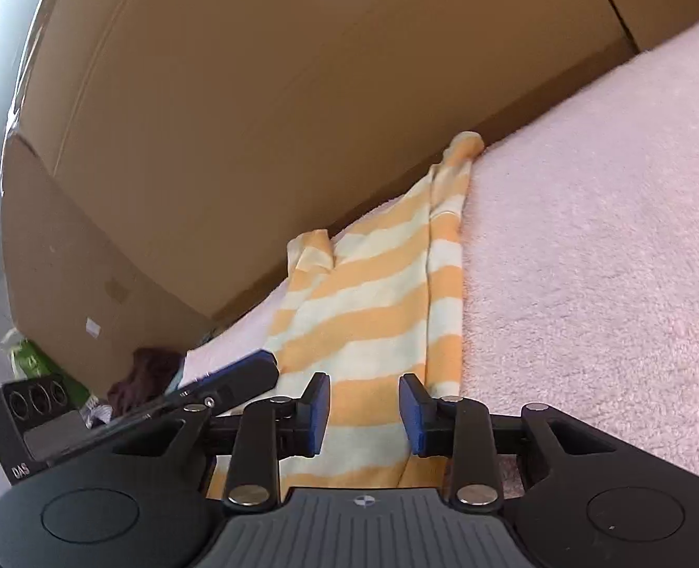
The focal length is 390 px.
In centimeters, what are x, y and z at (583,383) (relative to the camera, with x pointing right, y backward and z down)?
(7.5, -10.5, 3.2)

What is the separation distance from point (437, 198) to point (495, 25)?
0.155m

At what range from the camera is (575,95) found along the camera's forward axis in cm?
23.6

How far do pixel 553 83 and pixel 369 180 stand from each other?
0.651 feet

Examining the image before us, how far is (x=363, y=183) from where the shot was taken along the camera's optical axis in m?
0.376

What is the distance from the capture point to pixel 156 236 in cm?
47.7

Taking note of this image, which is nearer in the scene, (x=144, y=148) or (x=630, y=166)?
(x=630, y=166)

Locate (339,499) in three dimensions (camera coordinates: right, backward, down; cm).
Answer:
(-0.2, -5.7, 3.5)

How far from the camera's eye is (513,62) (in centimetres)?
26.0

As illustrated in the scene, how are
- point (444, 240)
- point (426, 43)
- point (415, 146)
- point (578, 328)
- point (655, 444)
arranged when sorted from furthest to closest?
1. point (415, 146)
2. point (426, 43)
3. point (444, 240)
4. point (578, 328)
5. point (655, 444)

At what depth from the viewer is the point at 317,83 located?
0.308 meters

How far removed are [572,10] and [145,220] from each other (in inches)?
20.78

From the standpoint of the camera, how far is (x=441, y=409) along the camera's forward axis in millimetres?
99

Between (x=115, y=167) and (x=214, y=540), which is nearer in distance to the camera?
(x=214, y=540)

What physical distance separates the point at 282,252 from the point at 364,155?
0.166 meters

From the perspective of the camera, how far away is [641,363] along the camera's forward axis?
0.091 meters

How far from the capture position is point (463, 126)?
0.313 m

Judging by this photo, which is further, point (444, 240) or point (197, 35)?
point (197, 35)

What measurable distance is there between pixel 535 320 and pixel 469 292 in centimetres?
5.1

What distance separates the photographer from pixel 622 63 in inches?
8.98

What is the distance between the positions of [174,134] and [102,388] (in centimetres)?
102.5

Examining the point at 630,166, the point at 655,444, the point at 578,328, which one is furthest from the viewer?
the point at 630,166

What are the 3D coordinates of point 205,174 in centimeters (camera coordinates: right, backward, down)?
(-15.9, -39.7, -12.1)
